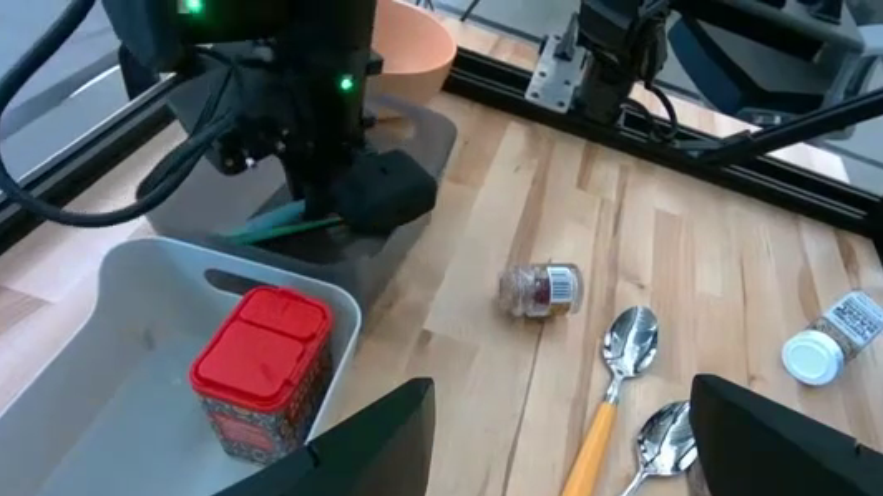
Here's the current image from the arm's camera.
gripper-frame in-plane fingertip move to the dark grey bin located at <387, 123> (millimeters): left by 118 / up by 44
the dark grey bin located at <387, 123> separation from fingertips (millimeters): 393
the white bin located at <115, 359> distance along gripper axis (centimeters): 17.7
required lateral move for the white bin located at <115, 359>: left
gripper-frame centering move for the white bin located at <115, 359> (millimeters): left by 239 / down by 78
